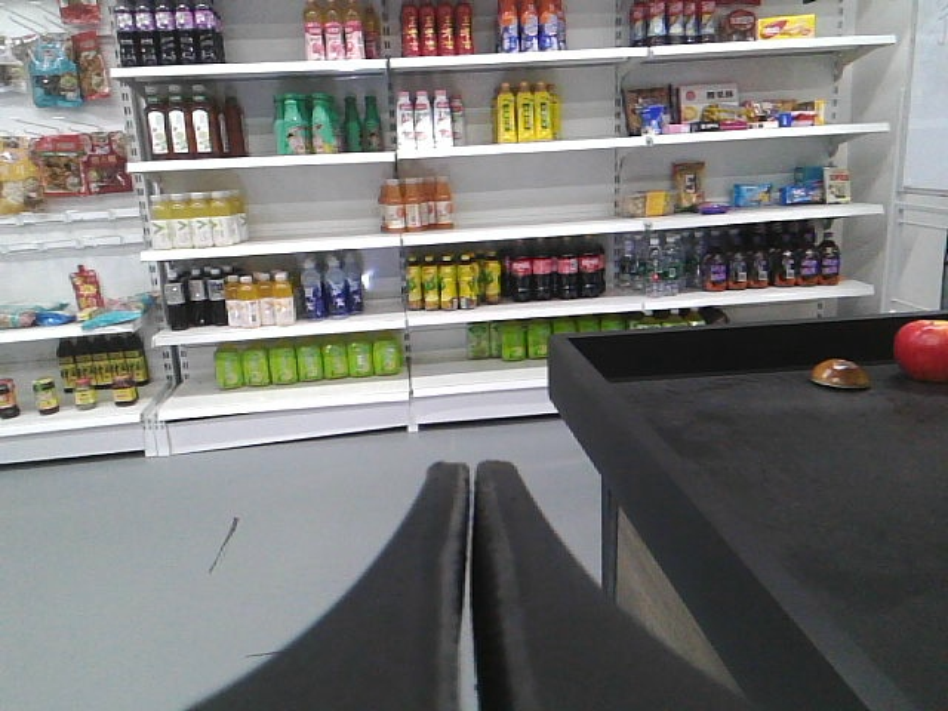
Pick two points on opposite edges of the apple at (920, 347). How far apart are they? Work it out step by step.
Real size ≈ 8.7 cm
Endpoints: (920, 319), (920, 381)
Apparent size = 381 - 319 = 62 px
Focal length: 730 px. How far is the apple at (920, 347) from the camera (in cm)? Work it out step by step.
Distance from the camera = focal length · real size / apparent size = 730 · 8.7 / 62 = 102.4 cm
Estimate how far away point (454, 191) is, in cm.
285.6
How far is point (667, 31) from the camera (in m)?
2.61
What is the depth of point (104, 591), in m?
1.80
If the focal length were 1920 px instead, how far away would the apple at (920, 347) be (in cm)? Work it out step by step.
Distance from the camera = focal length · real size / apparent size = 1920 · 8.7 / 62 = 269.4 cm
